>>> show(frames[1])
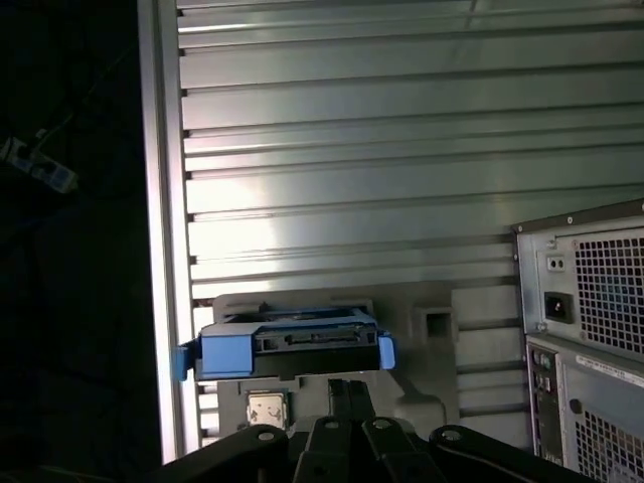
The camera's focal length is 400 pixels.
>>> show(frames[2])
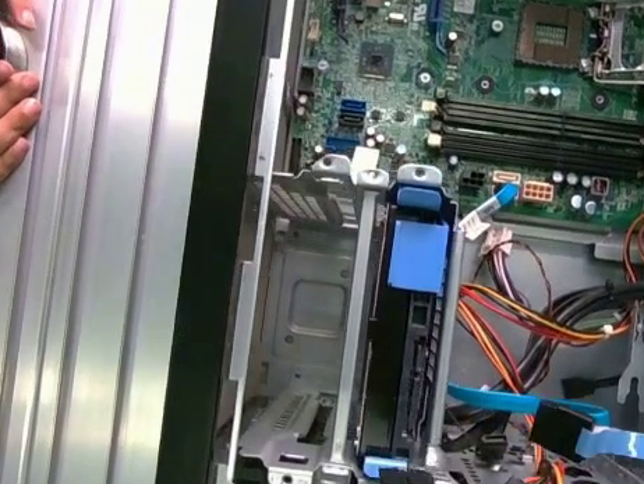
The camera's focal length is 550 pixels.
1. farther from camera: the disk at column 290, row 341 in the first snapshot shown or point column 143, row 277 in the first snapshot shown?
Point column 143, row 277 in the first snapshot shown.
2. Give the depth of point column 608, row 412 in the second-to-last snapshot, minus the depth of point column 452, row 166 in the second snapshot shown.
-9.1 centimeters.
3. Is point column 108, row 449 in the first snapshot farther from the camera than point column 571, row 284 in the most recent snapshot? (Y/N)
Y.
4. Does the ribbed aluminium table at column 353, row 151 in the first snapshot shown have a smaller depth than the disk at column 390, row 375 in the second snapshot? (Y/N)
N.
